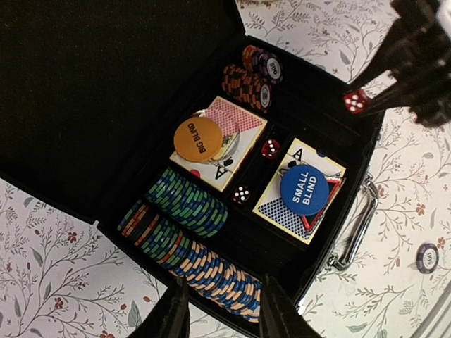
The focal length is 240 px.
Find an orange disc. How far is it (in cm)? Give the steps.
Location: (198, 137)
Opposite edges: (173, 139), (222, 139)
Size in pixels = 222 - 173 = 49 px
Actual size ≈ 4.8 cm
Distance = focal length * actual size / size in pixels = 240 * 4.8 / 49 = 23.5 cm
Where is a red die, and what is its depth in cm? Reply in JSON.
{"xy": [356, 101], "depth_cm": 15.4}
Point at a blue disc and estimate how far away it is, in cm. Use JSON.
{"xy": [304, 186], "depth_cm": 21.3}
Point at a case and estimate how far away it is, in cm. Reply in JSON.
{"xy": [102, 77], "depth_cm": 17.9}
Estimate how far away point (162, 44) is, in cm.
21.2
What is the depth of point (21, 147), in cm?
14.1
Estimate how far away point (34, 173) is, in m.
0.16
